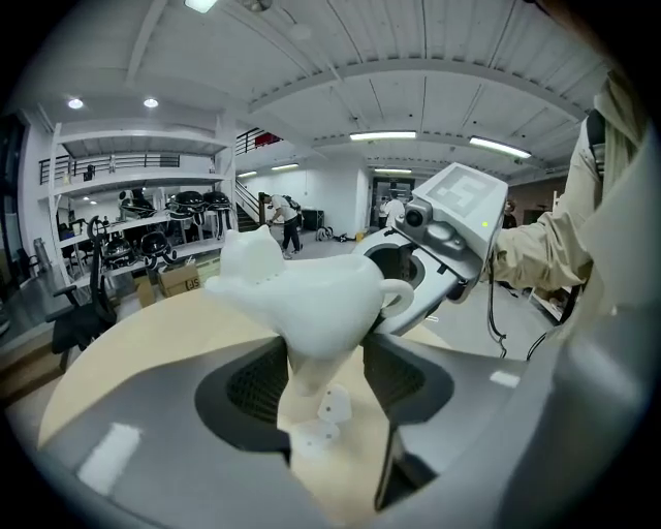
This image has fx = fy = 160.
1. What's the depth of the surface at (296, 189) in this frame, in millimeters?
5606 mm
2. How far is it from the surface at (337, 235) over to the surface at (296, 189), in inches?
93.6 in
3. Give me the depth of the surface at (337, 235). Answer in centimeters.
551.0 cm
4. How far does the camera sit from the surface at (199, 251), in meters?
1.502 m
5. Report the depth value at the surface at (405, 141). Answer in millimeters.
3141 mm
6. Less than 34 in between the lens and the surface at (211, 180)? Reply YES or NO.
NO
